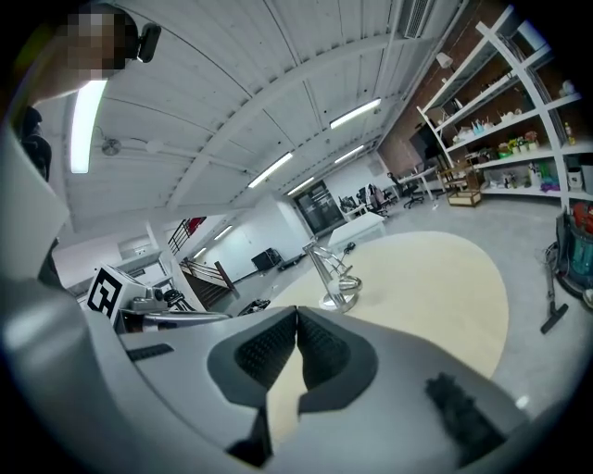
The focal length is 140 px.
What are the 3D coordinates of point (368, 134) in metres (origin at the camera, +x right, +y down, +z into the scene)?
(2.618, -3.862, 4.196)

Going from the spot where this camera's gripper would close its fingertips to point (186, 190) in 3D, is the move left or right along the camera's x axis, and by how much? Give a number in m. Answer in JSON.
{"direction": "left", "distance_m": 1.984}

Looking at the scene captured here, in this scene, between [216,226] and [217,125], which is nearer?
[217,125]

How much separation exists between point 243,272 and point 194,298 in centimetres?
334.4

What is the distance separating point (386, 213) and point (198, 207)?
225.86 inches

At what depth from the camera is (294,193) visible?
522.7cm

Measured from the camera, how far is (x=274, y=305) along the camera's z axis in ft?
2.433

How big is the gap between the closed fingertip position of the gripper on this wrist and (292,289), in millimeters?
797

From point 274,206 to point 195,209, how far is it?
8.286ft

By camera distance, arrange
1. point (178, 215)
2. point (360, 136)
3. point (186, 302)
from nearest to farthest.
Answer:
point (186, 302) < point (178, 215) < point (360, 136)

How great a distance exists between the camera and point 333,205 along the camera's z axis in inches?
199.06

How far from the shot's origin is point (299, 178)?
507.0 cm

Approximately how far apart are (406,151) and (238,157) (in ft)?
16.659

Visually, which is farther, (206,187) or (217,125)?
(206,187)

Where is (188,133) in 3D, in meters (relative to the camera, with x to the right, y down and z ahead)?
(-1.462, -1.386, 1.306)

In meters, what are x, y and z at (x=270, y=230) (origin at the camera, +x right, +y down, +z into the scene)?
(-1.015, -0.238, 4.932)

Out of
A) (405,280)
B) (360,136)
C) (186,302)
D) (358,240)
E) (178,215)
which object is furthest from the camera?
(360,136)

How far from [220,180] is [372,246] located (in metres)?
3.319

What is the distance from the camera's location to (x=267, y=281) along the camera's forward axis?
415.8cm

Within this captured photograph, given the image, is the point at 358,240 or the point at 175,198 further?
the point at 175,198

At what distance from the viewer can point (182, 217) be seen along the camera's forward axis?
8.591 feet

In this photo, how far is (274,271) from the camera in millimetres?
4759

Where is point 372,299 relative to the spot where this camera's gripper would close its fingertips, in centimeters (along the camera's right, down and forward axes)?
(24.7, 14.7, 29.0)

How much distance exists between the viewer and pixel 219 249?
531.7 centimetres

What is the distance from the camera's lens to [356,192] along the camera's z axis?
16.190 ft

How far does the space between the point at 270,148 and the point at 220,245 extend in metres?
4.304

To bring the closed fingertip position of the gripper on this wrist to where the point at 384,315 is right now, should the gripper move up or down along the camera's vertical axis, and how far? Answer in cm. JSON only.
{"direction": "down", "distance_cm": 15.8}
